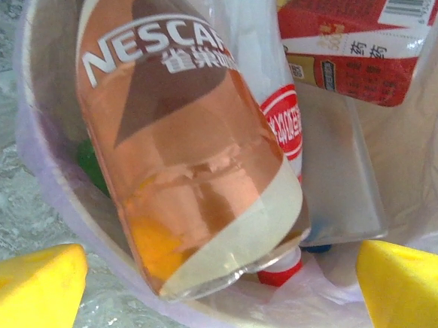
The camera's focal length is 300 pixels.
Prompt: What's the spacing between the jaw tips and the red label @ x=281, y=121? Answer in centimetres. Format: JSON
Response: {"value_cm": 7.2}

